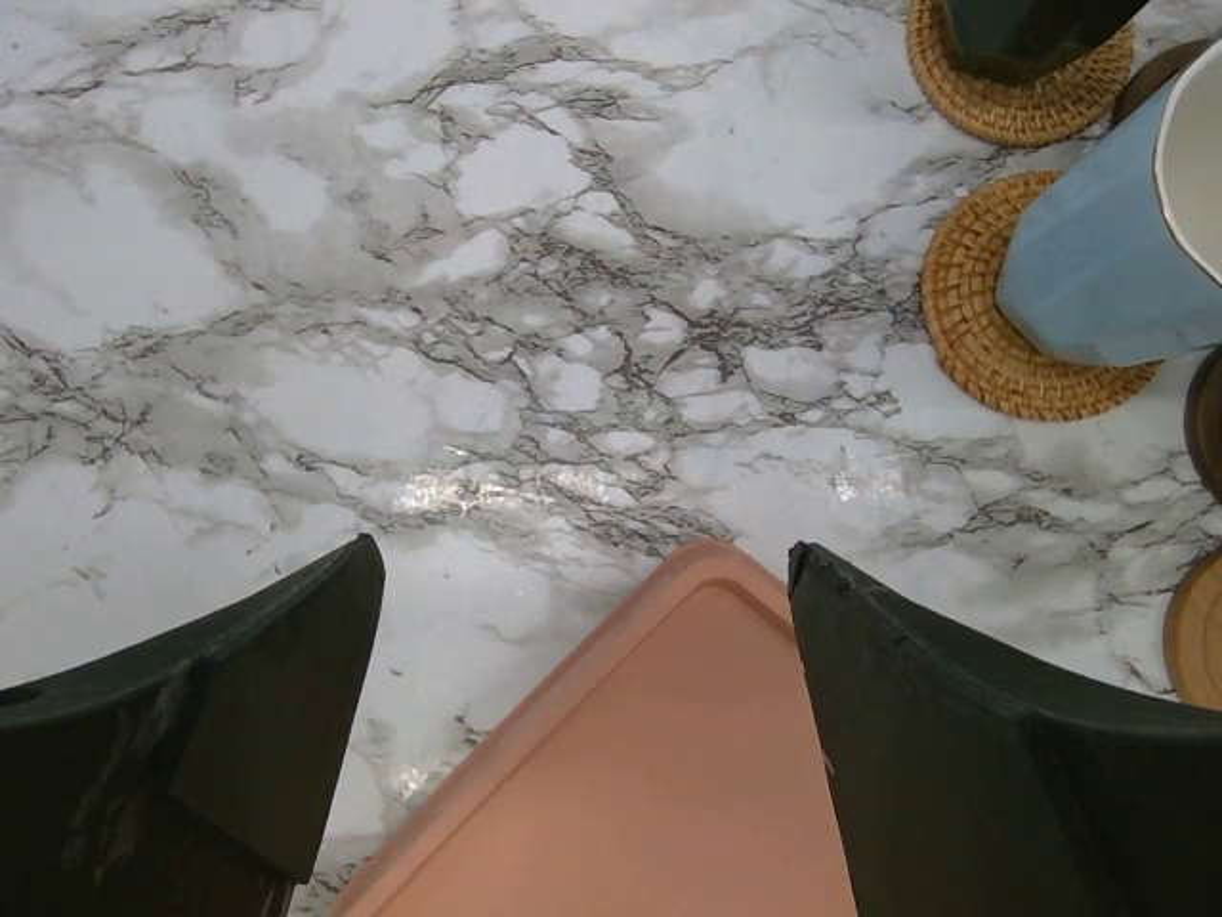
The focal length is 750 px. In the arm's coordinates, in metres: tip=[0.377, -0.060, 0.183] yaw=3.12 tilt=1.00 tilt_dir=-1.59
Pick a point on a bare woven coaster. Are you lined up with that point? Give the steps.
Bare woven coaster: at (1186, 621)
Spot straight below the gripper: (602, 562)
Offset right in the image ≈ 0.237 m
Offset up in the image ≈ -0.025 m
Image right, in the arm's axes = (cos(yaw), sin(yaw)) = (cos(3.12), sin(3.12)) = (-1.000, 0.022)
Image up, in the arm's axes = (-sin(yaw), cos(yaw)) = (-0.022, -1.000)
Move = offset right * image right + offset up * image up = 0.237 * (-1.000, 0.022) + (-0.025) * (-0.022, -1.000) = (-0.236, 0.030) m
New position = tip + move = (0.377, -0.060) + (-0.236, 0.030) = (0.141, -0.030) m
Distance to move = sqrt((-0.236)^2 + 0.030^2) = 0.238 m
Lined up (within 0.02 m)? 0.238 >= 0.02, so no
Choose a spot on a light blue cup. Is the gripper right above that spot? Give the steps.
Light blue cup: at (1114, 258)
Spot straight below the gripper: (602, 562)
Offset right in the image ≈ 0.157 m
Offset up in the image ≈ 0.089 m
Image right, in the arm's axes = (cos(yaw), sin(yaw)) = (cos(3.12), sin(3.12)) = (-1.000, 0.022)
Image up, in the arm's axes = (-sin(yaw), cos(yaw)) = (-0.022, -1.000)
Move = offset right * image right + offset up * image up = 0.157 * (-1.000, 0.022) + 0.089 * (-0.022, -1.000) = (-0.159, -0.086) m
New position = tip + move = (0.377, -0.060) + (-0.159, -0.086) = (0.218, -0.146) m
Distance to move = sqrt((-0.159)^2 + (-0.086)^2) = 0.181 m
Lined up (within 0.02 m)? 0.181 >= 0.02, so no
